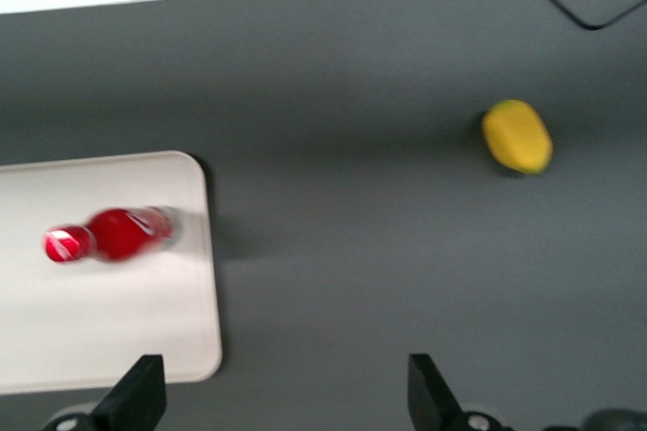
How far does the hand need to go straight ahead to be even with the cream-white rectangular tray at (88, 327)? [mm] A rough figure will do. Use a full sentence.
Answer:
In the pointing direction, the distance still to close between the jaws and the cream-white rectangular tray at (88, 327) is 320 millimeters.
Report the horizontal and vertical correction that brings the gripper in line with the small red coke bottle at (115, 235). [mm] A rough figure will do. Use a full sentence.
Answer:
For a straight-on approach to the small red coke bottle at (115, 235), shift the end effector 154 millimeters to the left and 15 millimeters up.
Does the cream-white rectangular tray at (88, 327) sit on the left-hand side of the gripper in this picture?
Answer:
Yes.
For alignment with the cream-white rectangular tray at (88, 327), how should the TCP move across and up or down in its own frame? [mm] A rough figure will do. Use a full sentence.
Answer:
To center the cream-white rectangular tray at (88, 327) on the tool axis, the gripper moves 253 millimeters to the left and 117 millimeters down.
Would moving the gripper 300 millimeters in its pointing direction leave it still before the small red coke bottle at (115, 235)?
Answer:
No.
